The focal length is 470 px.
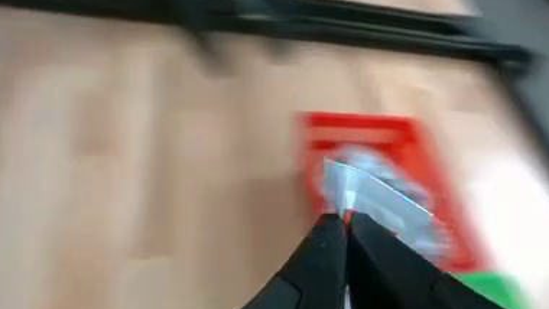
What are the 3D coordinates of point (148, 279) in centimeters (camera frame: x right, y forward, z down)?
(-8.6, 33.0, 8.6)

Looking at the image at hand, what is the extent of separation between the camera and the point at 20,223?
13.35 inches

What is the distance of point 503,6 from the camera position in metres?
2.819

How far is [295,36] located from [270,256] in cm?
29.7

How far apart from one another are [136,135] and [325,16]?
0.969 ft

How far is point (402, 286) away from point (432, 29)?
0.621 m

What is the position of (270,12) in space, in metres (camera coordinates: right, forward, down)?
(-0.001, 0.239, -0.071)

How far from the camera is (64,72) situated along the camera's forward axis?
445 millimetres

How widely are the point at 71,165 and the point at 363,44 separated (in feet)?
1.206

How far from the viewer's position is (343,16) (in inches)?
23.47

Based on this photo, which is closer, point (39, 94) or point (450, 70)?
point (39, 94)

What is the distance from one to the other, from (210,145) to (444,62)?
0.350m

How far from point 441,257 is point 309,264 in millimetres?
309

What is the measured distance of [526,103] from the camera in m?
0.564

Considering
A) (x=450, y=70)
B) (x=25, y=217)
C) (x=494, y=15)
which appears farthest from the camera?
(x=494, y=15)

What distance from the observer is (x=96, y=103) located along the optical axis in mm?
429

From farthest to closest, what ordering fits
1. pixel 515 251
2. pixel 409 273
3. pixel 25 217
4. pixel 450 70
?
1. pixel 450 70
2. pixel 515 251
3. pixel 25 217
4. pixel 409 273

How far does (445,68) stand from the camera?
1.954 feet

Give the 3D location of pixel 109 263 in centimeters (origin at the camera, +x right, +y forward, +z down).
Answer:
(-11.3, 33.2, 7.5)

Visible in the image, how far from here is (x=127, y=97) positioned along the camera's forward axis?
17.37 inches

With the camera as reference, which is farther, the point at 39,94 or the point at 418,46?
the point at 418,46

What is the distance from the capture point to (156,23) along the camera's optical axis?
0.522m
